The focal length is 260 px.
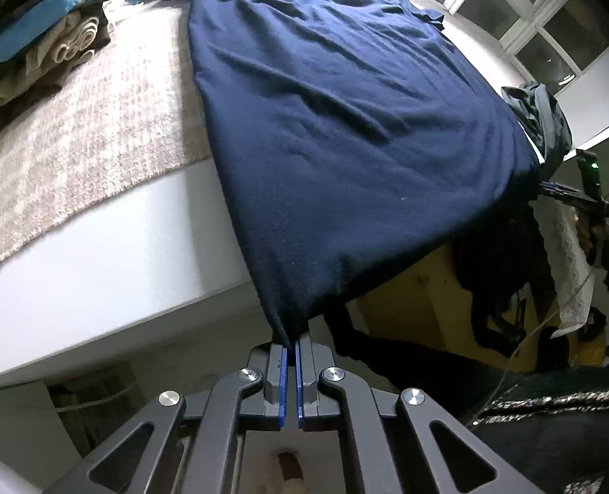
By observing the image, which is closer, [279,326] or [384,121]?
[279,326]

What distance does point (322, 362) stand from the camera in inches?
3.11

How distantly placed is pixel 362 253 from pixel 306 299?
3.2 centimetres

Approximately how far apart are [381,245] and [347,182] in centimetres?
3.4

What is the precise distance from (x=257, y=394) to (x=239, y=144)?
0.099 m

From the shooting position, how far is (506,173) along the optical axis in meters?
0.168

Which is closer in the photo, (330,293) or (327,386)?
(327,386)

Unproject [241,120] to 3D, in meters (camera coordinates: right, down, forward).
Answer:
(-0.029, -0.060, 0.109)

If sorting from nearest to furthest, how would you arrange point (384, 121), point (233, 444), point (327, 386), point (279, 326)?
point (233, 444) < point (327, 386) < point (279, 326) < point (384, 121)

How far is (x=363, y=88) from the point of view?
0.466 feet

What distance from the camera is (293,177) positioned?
0.112 metres

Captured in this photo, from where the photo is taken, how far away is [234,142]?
104 mm

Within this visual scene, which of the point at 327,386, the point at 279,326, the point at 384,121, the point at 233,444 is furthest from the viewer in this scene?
the point at 384,121

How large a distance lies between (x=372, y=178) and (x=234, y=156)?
69mm

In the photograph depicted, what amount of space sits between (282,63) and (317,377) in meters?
0.163

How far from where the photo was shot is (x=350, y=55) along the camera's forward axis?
14.9cm

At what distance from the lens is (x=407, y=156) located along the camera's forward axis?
0.139 m

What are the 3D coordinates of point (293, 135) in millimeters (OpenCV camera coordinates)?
(-5, -55, 118)

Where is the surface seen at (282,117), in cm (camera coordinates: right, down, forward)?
(-1.1, -6.6, 11.9)

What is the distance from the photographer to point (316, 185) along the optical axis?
0.115 metres

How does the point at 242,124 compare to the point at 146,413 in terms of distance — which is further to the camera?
the point at 242,124

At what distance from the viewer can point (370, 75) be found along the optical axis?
0.149 m

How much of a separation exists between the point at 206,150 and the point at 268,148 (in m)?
0.036
